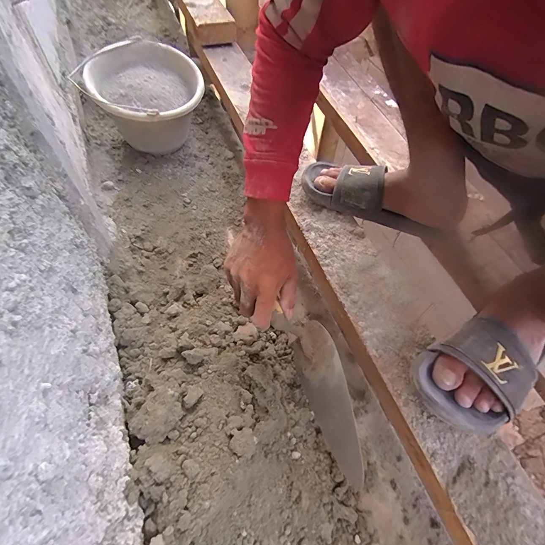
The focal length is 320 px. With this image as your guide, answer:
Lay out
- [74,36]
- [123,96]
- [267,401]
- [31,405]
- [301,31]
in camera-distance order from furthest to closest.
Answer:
1. [74,36]
2. [123,96]
3. [267,401]
4. [301,31]
5. [31,405]

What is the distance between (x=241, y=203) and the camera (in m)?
0.777

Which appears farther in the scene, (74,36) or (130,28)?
(130,28)

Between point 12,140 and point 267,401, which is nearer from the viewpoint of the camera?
point 12,140

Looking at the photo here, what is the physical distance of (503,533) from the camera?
12.67 inches

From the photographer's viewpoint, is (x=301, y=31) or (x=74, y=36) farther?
(x=74, y=36)

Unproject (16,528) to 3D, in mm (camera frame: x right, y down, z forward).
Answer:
(-147, 147, 183)

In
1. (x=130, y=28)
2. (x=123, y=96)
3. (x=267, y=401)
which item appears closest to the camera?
(x=267, y=401)

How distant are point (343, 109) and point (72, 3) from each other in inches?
45.42

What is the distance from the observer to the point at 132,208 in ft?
2.253

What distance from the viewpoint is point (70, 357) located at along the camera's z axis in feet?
0.983

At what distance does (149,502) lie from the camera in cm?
34.1

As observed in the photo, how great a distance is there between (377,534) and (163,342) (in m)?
0.407

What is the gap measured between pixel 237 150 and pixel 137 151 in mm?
255

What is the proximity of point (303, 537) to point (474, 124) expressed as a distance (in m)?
0.481

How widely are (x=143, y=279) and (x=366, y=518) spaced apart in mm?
523

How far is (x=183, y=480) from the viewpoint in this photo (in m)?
0.339

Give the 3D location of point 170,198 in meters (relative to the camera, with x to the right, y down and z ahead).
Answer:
(-0.232, -0.168, 0.730)

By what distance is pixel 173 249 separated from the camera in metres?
0.660

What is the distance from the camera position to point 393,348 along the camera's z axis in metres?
0.425

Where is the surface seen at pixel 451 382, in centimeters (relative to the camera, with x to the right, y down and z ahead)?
(21.0, 12.9, 37.5)

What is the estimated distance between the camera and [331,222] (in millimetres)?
534

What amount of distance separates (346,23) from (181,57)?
0.578 m
